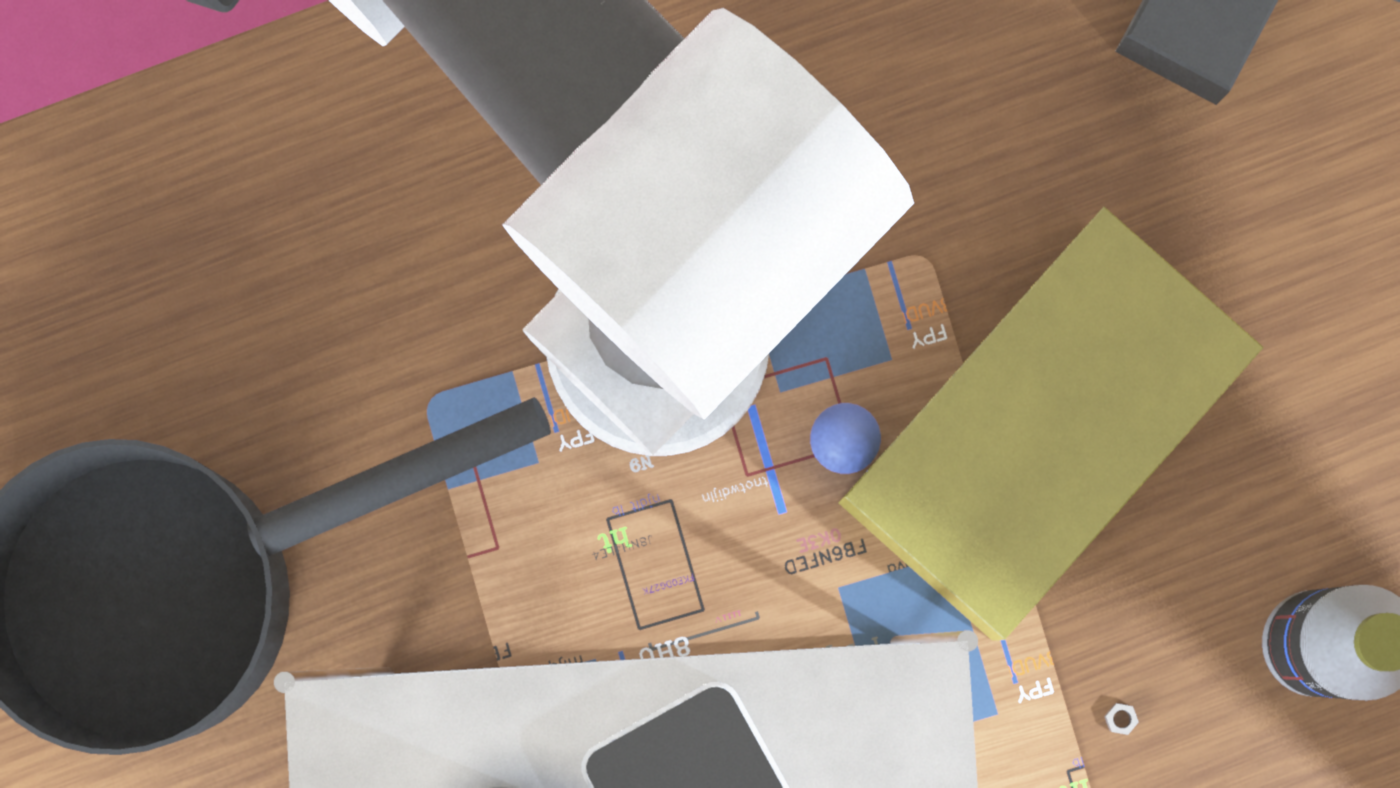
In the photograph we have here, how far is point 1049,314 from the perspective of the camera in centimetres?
171.1

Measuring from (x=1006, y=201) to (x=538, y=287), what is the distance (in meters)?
0.27

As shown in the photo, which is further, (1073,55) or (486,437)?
(1073,55)

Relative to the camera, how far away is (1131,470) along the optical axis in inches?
67.09

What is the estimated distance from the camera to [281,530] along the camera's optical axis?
1677 millimetres

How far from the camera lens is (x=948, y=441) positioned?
5.594ft

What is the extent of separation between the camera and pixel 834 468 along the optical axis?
174.9 cm

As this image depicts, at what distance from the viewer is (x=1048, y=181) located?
1.79m

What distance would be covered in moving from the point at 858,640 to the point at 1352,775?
0.29 metres

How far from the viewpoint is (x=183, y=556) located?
1.77m

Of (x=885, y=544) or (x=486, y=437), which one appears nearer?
(x=486, y=437)

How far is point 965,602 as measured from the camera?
1.70 m

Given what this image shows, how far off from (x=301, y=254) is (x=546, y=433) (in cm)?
21.9

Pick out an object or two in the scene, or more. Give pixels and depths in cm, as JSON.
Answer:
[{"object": "bottle", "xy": [1336, 642], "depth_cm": 161.8}, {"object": "box", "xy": [1051, 425], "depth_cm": 170.6}]

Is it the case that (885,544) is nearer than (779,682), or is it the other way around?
(779,682)

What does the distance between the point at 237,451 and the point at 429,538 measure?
0.12 m

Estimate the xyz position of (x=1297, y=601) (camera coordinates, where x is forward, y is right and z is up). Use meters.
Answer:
(1.719, 0.330, -0.115)

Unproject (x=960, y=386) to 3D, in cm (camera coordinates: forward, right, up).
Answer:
(170.8, 14.3, 0.4)
